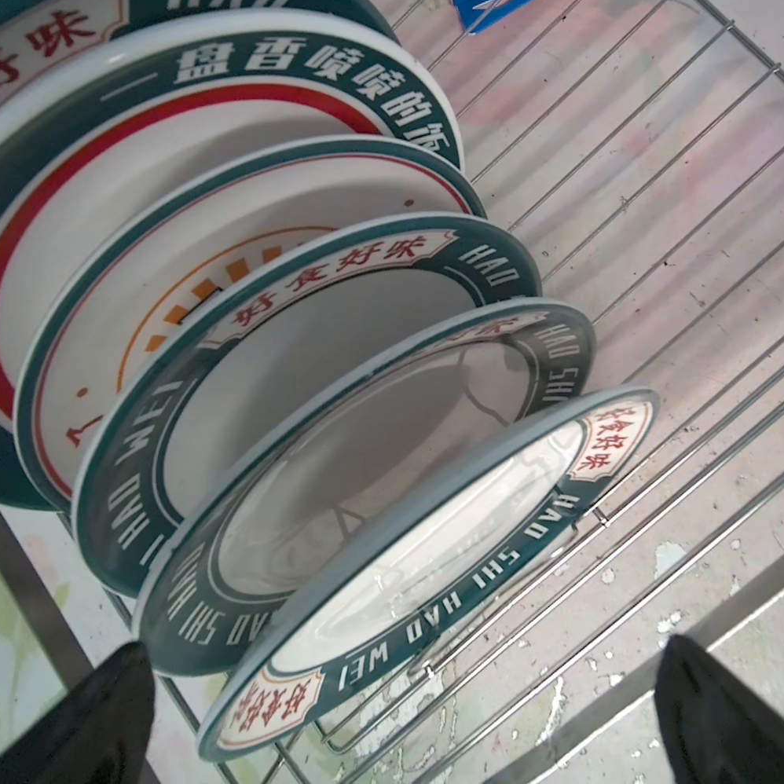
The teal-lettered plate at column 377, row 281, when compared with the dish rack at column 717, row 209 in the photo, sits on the left.
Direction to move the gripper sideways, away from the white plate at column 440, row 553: left.
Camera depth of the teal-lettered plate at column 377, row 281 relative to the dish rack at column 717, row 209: closer.
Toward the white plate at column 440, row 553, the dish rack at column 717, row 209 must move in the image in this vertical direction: down.
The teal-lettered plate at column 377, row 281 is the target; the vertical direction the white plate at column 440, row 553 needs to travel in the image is up.
